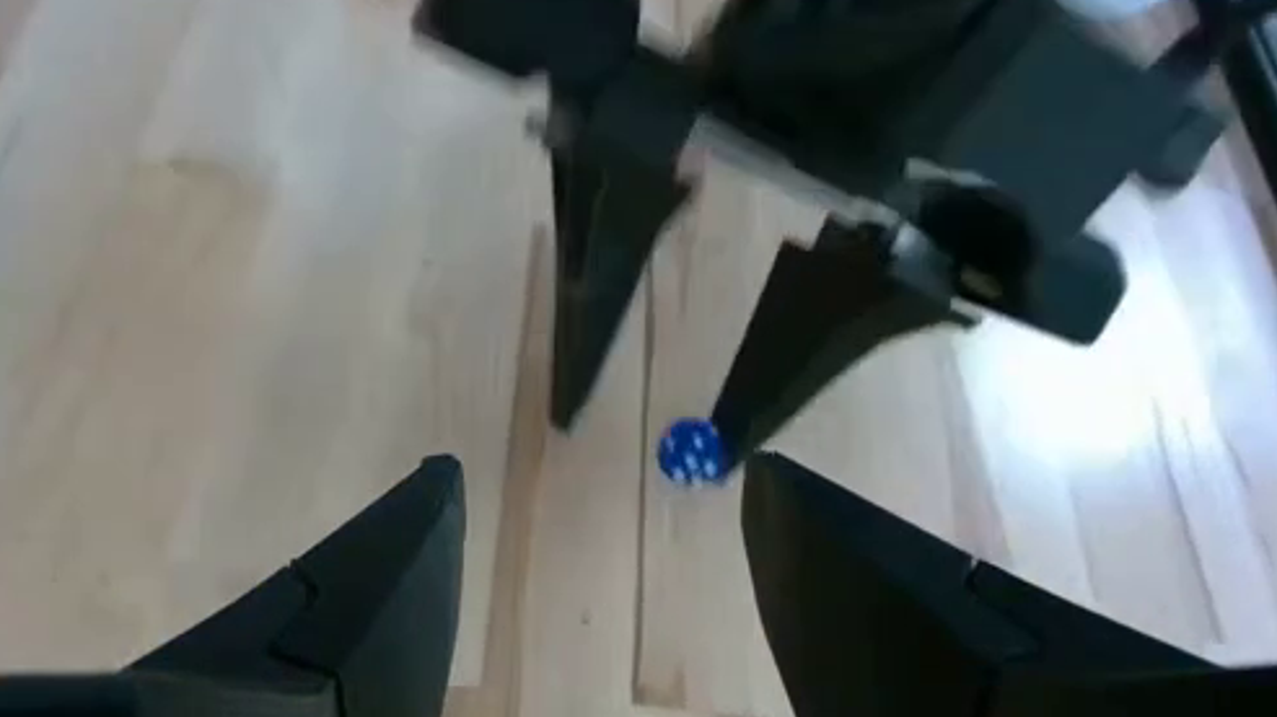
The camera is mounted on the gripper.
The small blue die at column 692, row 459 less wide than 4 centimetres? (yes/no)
Yes.

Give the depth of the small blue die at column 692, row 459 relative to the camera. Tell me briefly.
It's 23.1 centimetres away.

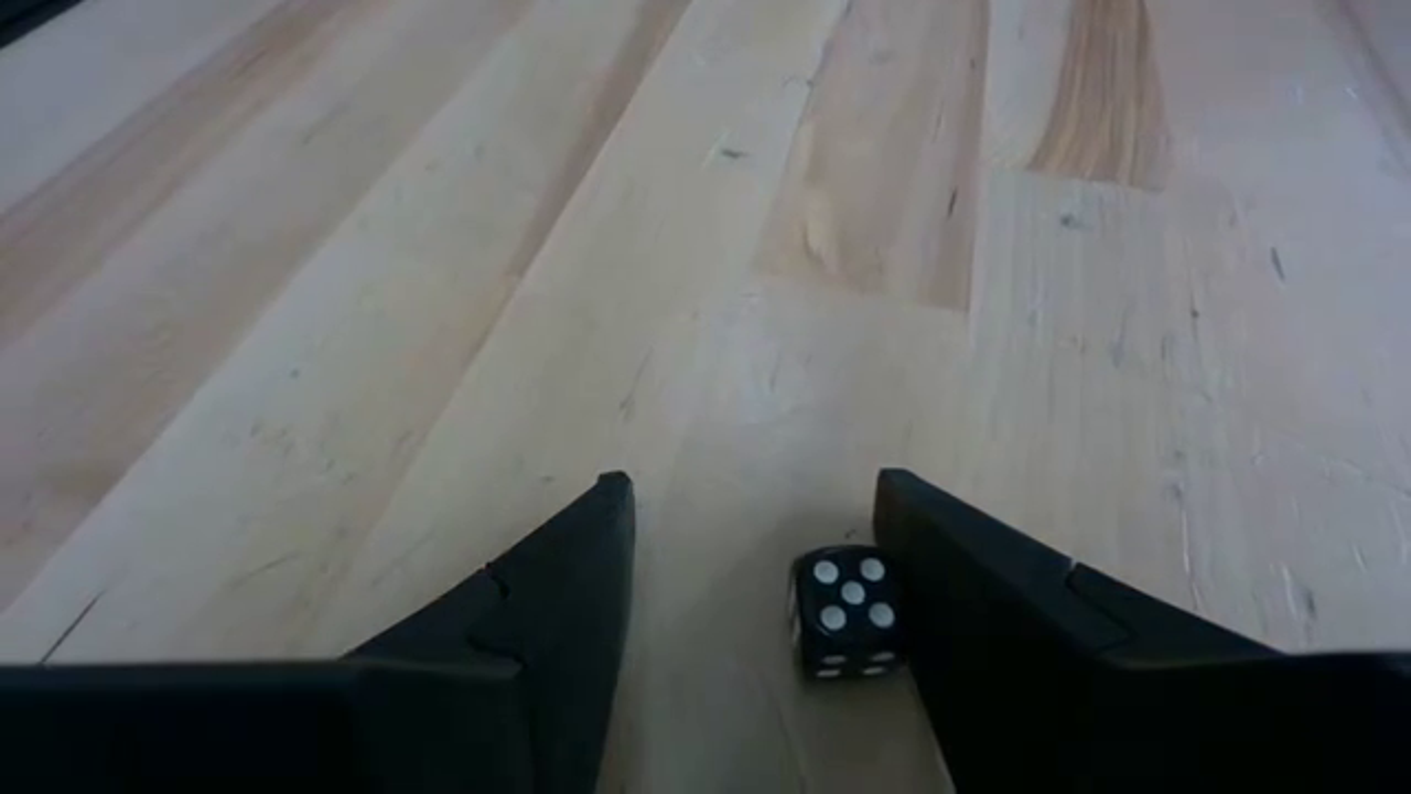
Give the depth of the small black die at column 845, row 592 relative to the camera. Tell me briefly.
It's 9.4 centimetres away.

